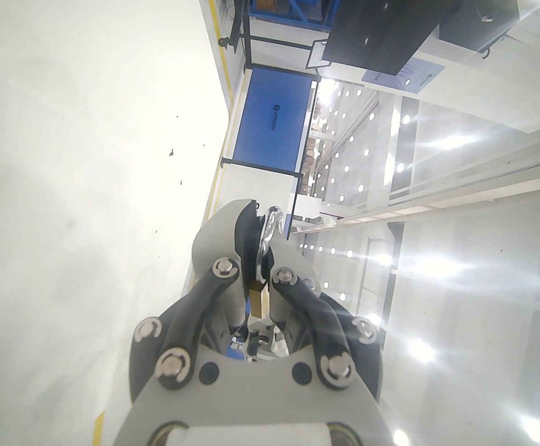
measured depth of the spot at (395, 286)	442 centimetres
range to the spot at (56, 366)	18 centimetres
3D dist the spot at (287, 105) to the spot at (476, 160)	301 centimetres
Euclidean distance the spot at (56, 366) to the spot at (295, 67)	376 centimetres
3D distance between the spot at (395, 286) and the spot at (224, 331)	515 centimetres
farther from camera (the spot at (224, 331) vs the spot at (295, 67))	The spot at (295, 67)
